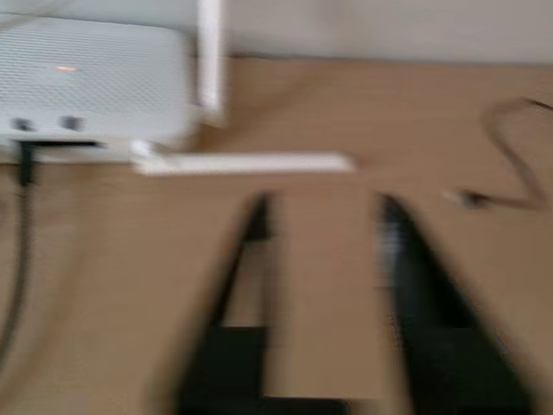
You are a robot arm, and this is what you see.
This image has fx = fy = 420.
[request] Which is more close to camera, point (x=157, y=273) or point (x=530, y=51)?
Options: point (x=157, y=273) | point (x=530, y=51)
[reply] point (x=157, y=273)
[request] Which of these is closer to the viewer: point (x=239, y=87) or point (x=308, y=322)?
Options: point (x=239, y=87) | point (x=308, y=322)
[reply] point (x=308, y=322)
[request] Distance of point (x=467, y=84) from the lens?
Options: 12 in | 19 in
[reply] 19 in
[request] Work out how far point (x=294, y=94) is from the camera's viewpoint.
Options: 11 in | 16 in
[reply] 16 in
